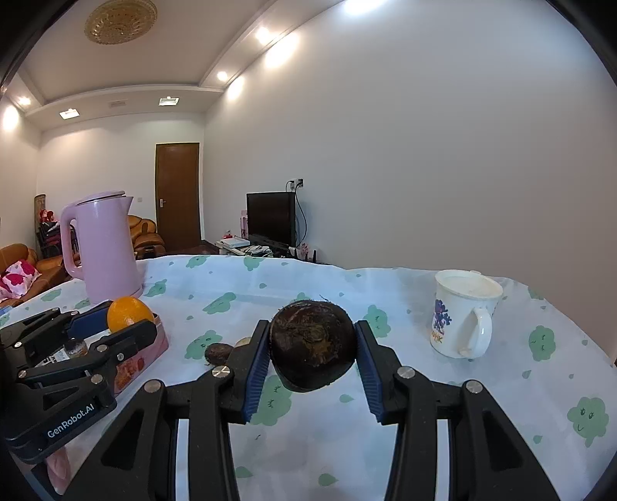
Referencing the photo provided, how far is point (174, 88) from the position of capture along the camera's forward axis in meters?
2.38

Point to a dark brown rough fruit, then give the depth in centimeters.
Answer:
[311,341], 10.0 centimeters

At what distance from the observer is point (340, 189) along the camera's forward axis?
62.15 inches

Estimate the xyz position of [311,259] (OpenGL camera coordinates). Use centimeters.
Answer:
(-0.5, 4.0, -165.3)

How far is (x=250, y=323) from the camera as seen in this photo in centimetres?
34.5

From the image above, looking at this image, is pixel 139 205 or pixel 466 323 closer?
pixel 466 323

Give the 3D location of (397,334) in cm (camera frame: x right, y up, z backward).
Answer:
(12.5, -10.0, -32.0)

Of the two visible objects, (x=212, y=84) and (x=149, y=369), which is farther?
(x=212, y=84)

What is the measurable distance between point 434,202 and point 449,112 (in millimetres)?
523

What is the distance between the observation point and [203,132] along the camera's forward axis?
3.71 meters

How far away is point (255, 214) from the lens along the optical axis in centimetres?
222.2

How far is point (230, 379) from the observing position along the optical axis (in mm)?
72

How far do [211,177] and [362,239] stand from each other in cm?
308.6

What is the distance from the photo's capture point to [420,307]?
0.35 metres

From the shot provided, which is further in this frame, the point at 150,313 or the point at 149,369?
the point at 149,369

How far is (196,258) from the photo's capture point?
0.48 metres

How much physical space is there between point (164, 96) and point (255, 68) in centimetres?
173.1

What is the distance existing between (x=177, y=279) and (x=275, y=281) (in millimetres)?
220
